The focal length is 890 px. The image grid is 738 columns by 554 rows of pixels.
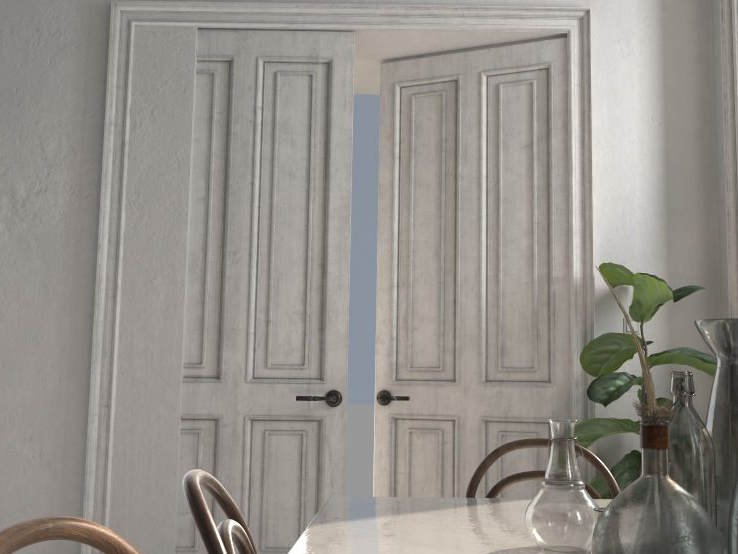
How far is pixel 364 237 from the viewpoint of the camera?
45453mm

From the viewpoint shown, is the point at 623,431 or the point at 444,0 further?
the point at 444,0

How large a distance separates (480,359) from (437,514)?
8.28 feet

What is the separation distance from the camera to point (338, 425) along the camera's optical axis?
13.9 feet

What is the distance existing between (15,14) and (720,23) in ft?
11.3

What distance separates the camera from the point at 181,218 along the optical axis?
437 centimetres

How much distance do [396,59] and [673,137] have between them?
5.06ft

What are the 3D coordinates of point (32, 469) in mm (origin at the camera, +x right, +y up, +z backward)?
(-1575, -904, -4253)

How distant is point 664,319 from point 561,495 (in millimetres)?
2940

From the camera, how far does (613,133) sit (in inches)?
170

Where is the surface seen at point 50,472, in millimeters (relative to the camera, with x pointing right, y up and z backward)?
(-1490, -918, -4247)

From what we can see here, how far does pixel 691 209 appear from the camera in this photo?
4248 mm

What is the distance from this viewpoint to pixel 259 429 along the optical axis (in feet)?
14.0

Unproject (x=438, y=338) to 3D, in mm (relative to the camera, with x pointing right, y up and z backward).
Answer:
(360, -318, -4534)

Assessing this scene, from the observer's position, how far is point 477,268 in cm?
446

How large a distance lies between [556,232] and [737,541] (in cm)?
328

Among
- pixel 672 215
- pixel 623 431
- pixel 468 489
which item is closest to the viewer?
pixel 468 489

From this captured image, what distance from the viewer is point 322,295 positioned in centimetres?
433

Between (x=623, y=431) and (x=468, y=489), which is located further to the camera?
(x=623, y=431)

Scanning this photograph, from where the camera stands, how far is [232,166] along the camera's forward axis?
14.4 feet

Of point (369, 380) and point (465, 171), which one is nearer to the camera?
point (465, 171)

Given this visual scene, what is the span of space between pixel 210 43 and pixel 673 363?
2713 millimetres

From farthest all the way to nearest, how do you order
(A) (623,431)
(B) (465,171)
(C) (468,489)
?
(B) (465,171)
(A) (623,431)
(C) (468,489)
